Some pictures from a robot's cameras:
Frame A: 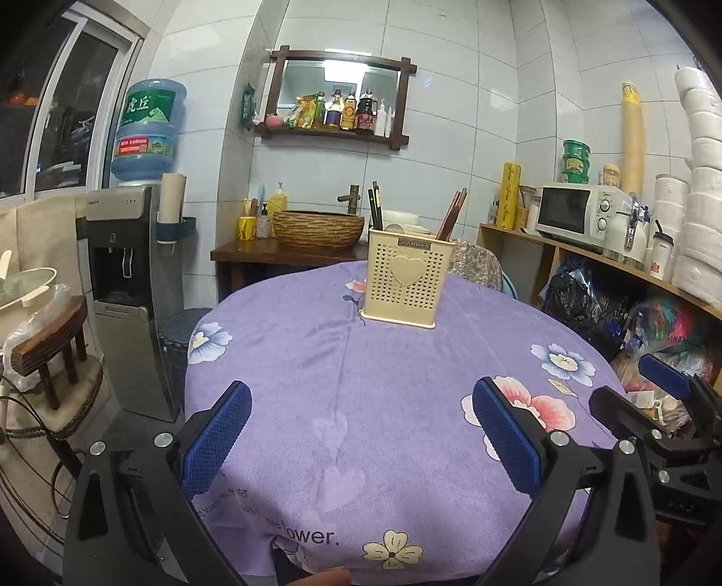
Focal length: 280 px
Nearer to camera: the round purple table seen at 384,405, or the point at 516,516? The point at 516,516.
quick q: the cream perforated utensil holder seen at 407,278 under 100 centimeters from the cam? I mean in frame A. Yep.
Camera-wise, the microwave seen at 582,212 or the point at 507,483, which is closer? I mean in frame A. The point at 507,483.
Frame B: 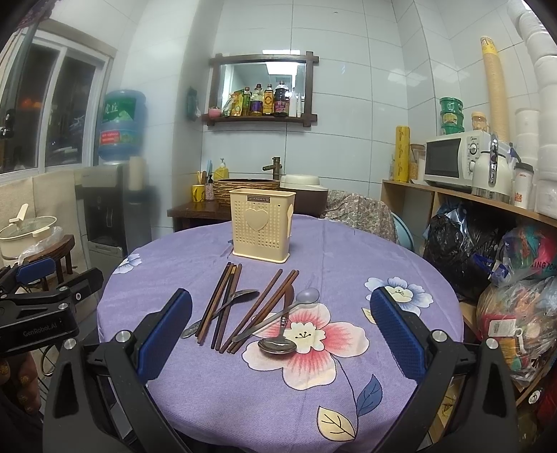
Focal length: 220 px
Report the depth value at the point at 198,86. ~117.5 centimeters.
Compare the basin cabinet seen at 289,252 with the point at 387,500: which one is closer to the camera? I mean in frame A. The point at 387,500.
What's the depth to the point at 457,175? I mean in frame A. ~133.9 centimeters.
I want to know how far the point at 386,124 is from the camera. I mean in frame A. ~116.0 centimeters.
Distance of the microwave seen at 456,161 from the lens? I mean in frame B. ~70.7 centimeters.
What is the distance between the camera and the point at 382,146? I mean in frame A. ~125.2 centimeters.
